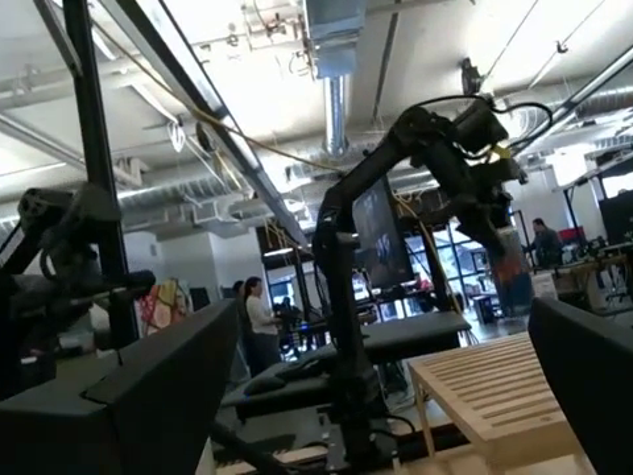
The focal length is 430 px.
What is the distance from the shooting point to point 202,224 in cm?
566.3

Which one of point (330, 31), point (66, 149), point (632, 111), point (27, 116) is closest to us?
point (330, 31)

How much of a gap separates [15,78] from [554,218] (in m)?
5.484

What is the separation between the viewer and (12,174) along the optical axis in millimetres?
4246

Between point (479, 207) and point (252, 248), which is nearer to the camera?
point (479, 207)

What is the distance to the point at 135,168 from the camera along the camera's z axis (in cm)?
489.7

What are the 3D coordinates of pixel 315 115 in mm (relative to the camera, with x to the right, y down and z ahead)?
(0, -1235, 4347)

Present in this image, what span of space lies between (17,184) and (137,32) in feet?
9.786

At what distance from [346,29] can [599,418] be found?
3.098 meters

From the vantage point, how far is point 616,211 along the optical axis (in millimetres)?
4359

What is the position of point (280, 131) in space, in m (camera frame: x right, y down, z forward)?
(-0.369, -1.103, 4.491)

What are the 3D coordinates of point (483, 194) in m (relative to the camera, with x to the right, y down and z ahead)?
(0.254, -0.065, 0.632)

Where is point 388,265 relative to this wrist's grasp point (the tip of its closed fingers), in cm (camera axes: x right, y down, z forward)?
(19.0, 6.3, 112.0)

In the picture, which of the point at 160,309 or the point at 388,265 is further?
the point at 160,309

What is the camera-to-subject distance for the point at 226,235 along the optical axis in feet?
18.580

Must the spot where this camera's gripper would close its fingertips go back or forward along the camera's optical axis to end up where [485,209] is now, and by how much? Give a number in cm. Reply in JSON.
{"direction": "forward", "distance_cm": 49.4}

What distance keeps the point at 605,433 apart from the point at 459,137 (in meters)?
0.633

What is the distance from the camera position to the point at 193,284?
5.484 metres

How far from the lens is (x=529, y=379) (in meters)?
0.452

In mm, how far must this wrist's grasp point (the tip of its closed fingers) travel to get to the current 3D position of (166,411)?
56

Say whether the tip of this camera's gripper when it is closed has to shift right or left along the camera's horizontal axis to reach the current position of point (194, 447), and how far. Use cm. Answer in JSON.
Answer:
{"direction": "left", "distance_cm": 4.3}

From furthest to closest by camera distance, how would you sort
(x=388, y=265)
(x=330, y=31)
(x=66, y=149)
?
1. (x=66, y=149)
2. (x=330, y=31)
3. (x=388, y=265)

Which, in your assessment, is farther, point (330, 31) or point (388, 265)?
point (330, 31)

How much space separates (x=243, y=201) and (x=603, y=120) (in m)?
4.662

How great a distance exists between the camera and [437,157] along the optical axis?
0.664 meters

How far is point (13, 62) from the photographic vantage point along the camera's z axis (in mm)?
3074

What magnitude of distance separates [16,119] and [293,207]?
9.262 ft
